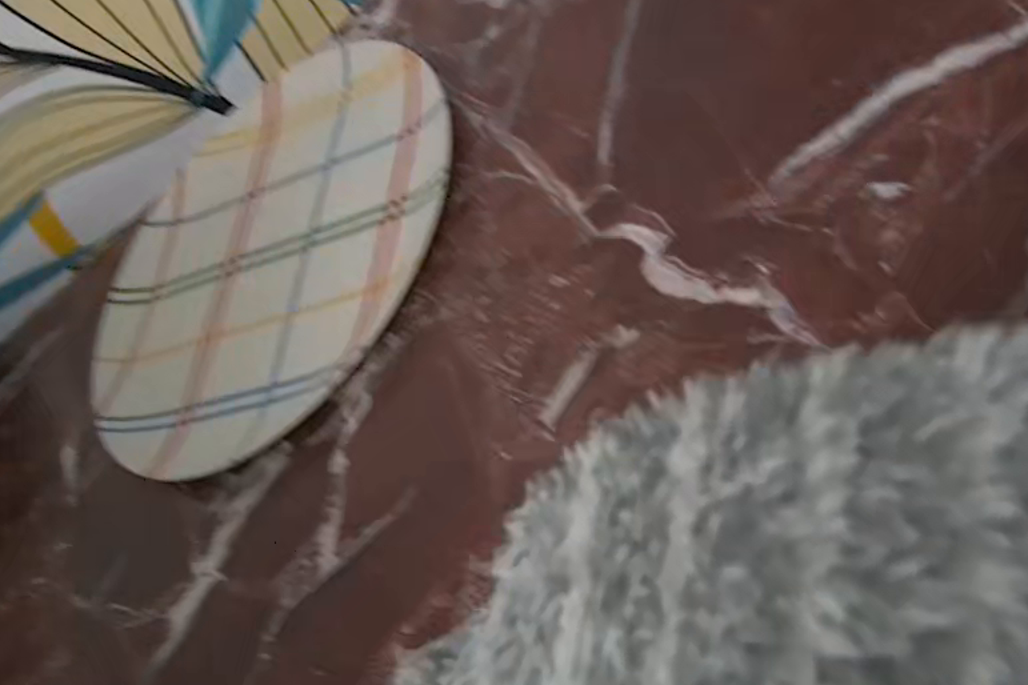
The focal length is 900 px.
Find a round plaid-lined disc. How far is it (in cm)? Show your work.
Location: (276, 260)
Edges: (116, 458), (430, 66)
Size in the image = √((430 - 116)² + (458 - 66)²) = 502 px
Physical size ≈ 25.3 cm
Depth = focal length × physical size / size in the image = 900 × 25.3 / 502 = 45.4 cm
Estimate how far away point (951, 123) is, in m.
0.312
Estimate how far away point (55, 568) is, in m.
0.478
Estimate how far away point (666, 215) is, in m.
0.362
